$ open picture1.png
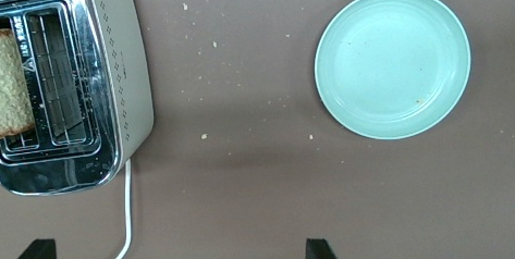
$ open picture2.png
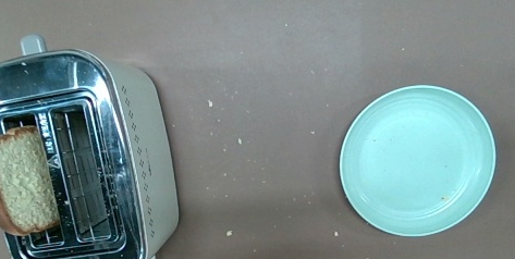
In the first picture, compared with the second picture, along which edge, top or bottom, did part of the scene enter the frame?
bottom
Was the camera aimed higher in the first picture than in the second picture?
no
